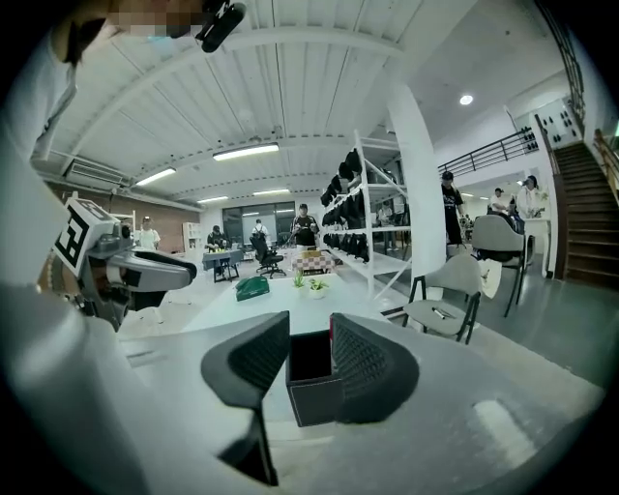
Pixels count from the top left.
* **measured depth of the spot at (274, 120):** 183 cm
* **the spot at (203, 276) / the spot at (312, 174) distance:** 438 cm
* **the spot at (312, 174) vs the spot at (193, 302) farther:** The spot at (312, 174)
* **depth at the spot at (261, 169):** 347 cm
* **far object the spot at (365, 247) vs the spot at (203, 276):** The spot at (203, 276)
* **the spot at (198, 255) depth:** 458 cm
